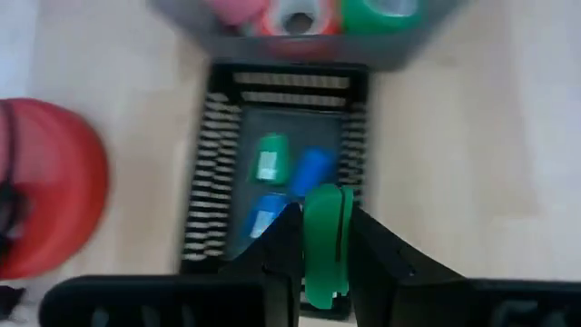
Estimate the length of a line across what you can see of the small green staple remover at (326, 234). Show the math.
Real size ≈ 4.2 cm
Endpoints: (322, 309), (329, 184)
Size in pixels = √((329 − 322)² + (309 − 184)²) = 125 px
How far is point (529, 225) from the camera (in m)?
0.21
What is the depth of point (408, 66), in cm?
23.5
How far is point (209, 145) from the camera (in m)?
0.20
